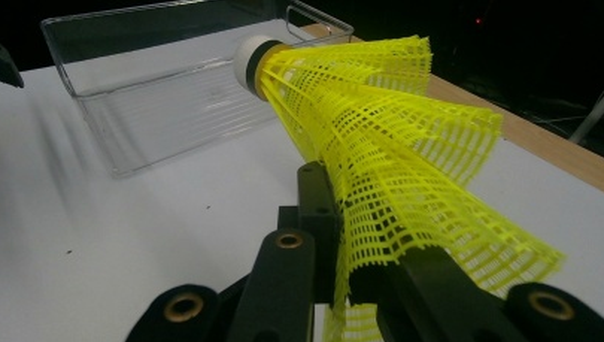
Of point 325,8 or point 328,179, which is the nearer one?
point 328,179

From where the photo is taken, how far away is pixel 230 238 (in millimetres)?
233

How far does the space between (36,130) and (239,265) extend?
0.246 meters

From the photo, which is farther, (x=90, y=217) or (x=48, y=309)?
(x=90, y=217)

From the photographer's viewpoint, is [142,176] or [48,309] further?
[142,176]

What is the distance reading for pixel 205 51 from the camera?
0.422m

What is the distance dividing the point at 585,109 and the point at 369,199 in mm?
1881

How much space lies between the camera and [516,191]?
284 millimetres

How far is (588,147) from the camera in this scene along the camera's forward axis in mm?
1392

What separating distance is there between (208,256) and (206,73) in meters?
0.139

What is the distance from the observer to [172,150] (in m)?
0.293

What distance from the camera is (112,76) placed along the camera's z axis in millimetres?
370

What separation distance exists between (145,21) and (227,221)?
0.820 feet

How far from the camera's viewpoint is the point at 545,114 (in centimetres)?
156.9

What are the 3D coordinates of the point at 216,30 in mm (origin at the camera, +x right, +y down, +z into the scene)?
(-107, -178, 407)

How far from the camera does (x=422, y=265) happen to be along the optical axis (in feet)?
0.208

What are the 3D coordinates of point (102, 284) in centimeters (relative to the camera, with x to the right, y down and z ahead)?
(-12.5, 7.1, 20.2)
